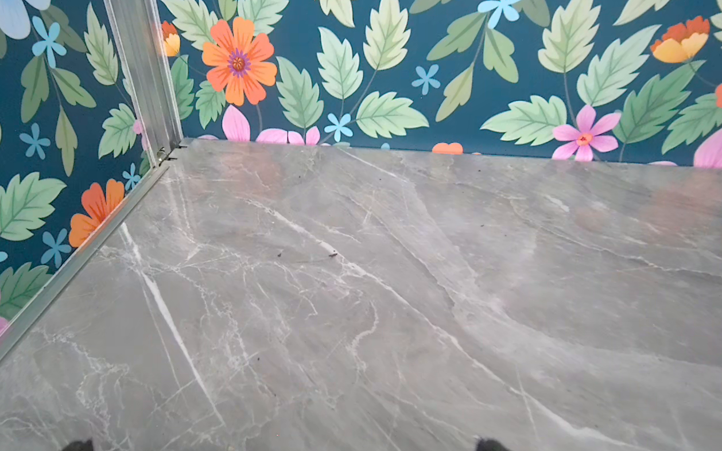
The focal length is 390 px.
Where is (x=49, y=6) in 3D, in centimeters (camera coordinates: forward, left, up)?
(28.6, 26.2, 17.4)

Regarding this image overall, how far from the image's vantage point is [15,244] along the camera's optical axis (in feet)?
0.91

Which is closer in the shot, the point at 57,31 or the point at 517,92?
the point at 57,31

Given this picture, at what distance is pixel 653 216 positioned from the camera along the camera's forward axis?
36.3 cm

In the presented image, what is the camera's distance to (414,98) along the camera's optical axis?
17.40 inches

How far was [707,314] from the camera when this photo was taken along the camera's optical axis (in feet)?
0.92

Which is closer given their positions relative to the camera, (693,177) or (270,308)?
(270,308)

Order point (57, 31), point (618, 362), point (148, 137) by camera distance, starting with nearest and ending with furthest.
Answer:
point (618, 362), point (57, 31), point (148, 137)

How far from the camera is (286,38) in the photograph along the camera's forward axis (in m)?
0.41

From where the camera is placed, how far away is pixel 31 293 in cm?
29.6

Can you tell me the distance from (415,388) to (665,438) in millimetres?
115

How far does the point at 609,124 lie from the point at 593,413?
0.32 m

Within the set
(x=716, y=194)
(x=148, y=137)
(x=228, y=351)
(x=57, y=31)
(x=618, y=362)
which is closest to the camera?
(x=228, y=351)

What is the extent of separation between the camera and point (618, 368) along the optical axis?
0.793 ft

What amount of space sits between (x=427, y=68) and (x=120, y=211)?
1.104 feet

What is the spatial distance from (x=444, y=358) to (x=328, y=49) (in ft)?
1.05

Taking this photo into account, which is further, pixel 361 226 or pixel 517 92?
pixel 517 92

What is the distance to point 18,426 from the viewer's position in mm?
171

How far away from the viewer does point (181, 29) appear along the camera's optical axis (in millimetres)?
409

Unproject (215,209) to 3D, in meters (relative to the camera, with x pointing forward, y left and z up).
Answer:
(0.335, 0.135, 0.014)

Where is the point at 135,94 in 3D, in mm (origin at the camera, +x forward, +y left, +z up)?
(395, 253, 137)

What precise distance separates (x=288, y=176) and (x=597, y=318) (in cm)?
26.8

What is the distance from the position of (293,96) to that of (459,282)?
28.1cm
